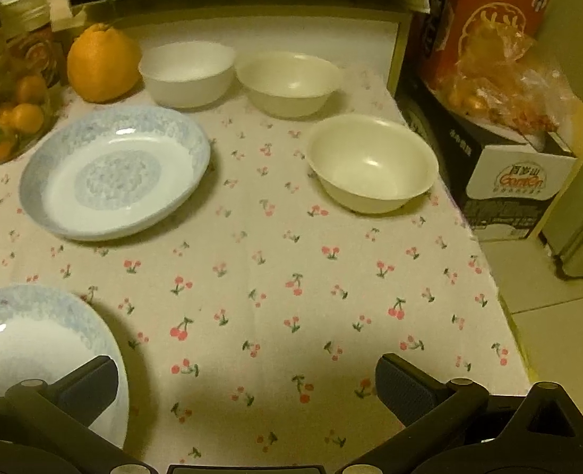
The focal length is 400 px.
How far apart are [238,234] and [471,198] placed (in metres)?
0.501

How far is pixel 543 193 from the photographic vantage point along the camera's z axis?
65.6 cm

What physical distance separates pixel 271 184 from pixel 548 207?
0.645m

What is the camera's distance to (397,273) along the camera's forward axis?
296 millimetres

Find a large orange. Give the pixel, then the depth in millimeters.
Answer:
[102,61], 383 millimeters

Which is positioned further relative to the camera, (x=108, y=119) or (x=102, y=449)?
(x=108, y=119)

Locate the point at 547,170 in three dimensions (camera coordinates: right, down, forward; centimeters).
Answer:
(47.0, -12.7, 61.3)

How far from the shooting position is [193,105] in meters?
0.409

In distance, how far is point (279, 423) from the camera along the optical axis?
216 mm

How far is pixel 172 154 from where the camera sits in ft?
1.172

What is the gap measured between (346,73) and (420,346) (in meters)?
0.382

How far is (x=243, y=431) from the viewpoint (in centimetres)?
21.1

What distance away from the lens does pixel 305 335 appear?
257 mm

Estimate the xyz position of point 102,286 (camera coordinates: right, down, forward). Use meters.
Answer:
(-0.138, 0.035, 0.266)

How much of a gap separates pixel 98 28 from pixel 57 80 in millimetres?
111

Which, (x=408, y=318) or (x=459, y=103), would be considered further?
(x=459, y=103)

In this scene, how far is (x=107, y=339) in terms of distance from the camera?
0.692ft

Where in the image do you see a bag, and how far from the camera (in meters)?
[496, 72], 0.568 meters

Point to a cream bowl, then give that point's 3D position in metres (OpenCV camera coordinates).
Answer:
(289, 82), at (0.001, -0.184, 0.451)

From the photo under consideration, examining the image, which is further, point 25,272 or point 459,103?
point 459,103

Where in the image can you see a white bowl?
(188, 74)
